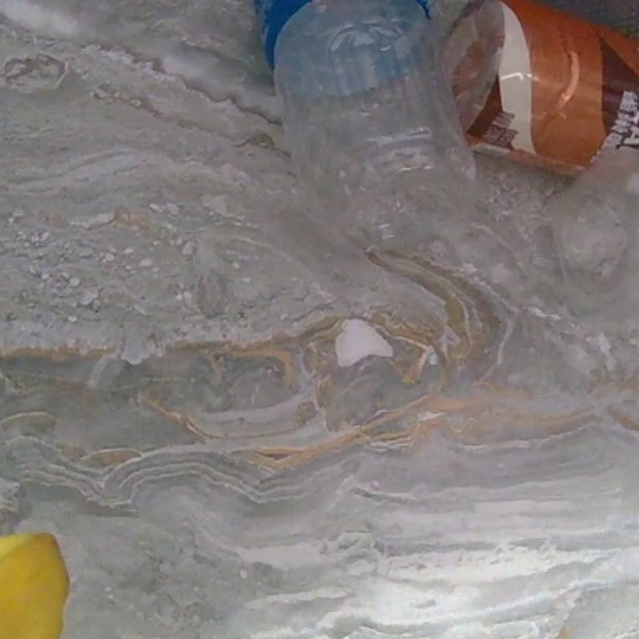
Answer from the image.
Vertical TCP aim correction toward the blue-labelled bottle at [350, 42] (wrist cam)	Up.
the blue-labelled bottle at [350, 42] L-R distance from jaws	Left by 0.6 inches.
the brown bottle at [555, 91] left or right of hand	Right.
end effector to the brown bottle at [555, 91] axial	7.2 inches.
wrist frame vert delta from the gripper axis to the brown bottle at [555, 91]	Up by 1.7 inches.
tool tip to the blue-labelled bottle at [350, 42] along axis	6.7 inches.
